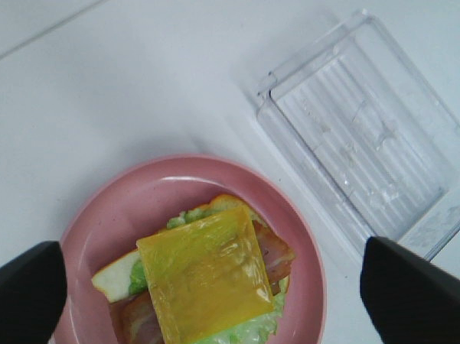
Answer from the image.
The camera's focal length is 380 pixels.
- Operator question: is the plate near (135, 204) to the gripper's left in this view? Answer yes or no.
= Yes
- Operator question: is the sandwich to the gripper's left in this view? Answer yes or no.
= Yes
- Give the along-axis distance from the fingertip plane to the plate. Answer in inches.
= 7.1
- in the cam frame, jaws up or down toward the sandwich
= down
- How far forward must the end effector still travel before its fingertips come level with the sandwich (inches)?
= 5.0
